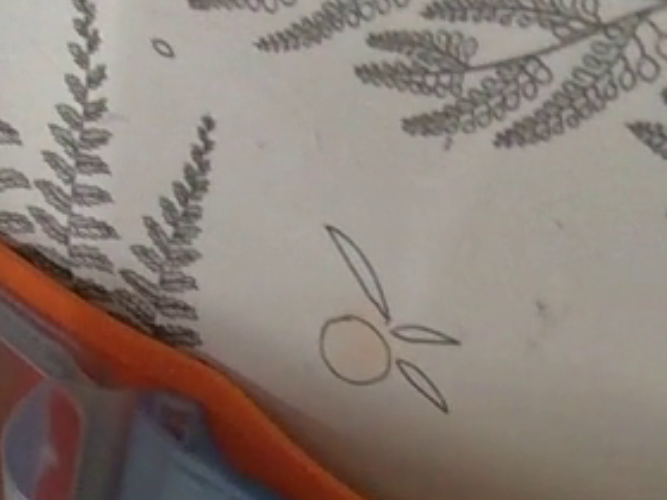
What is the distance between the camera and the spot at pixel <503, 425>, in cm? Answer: 9.6 cm
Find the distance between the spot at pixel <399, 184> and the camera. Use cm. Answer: 9.6 cm
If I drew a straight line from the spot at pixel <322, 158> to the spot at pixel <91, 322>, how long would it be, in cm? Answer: 4.2 cm
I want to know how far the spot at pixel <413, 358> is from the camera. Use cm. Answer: 9.9 cm
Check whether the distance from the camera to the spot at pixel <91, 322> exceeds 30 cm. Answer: nope
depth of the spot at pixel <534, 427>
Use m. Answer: 0.094 m
